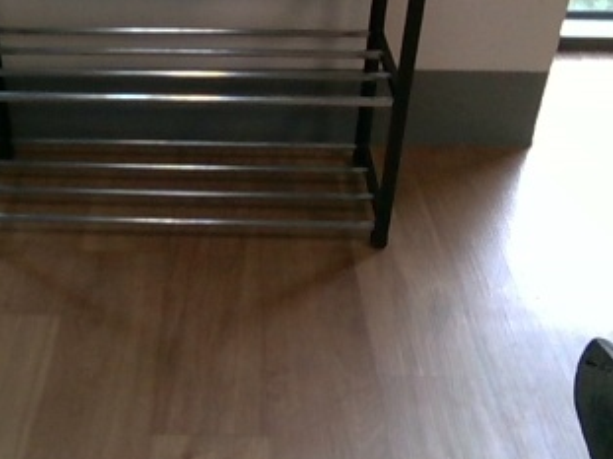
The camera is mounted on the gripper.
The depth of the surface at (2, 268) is 0.864 m.
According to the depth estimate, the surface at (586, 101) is 1.305 m from the camera.
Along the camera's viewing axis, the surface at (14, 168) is 1.037 m out.
